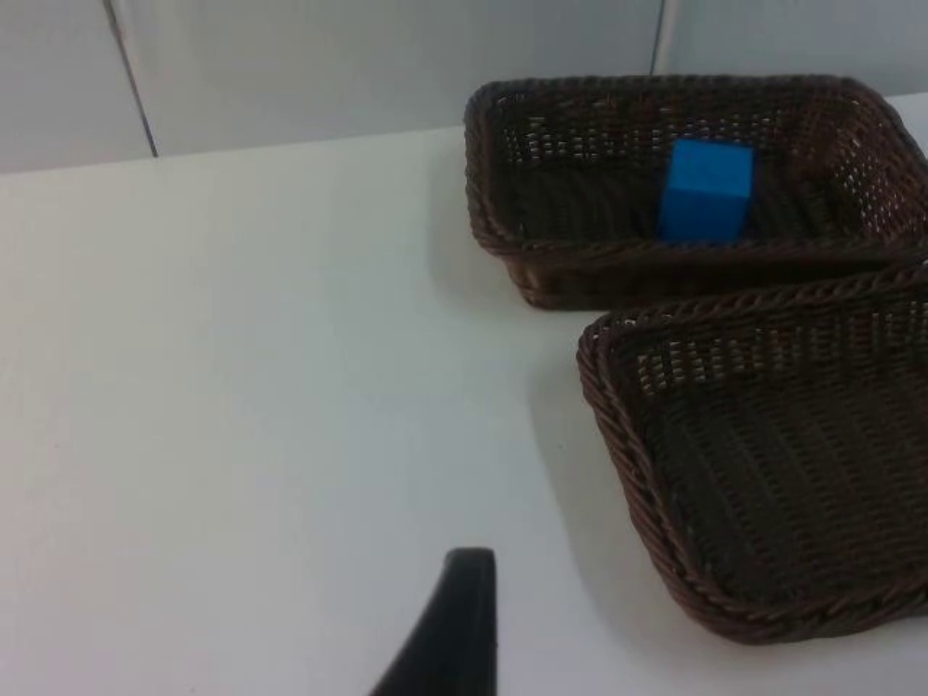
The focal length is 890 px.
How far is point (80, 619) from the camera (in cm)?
43.2
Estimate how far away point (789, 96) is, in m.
0.636
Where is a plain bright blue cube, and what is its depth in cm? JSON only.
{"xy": [706, 195], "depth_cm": 55.0}
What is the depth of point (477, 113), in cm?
60.6
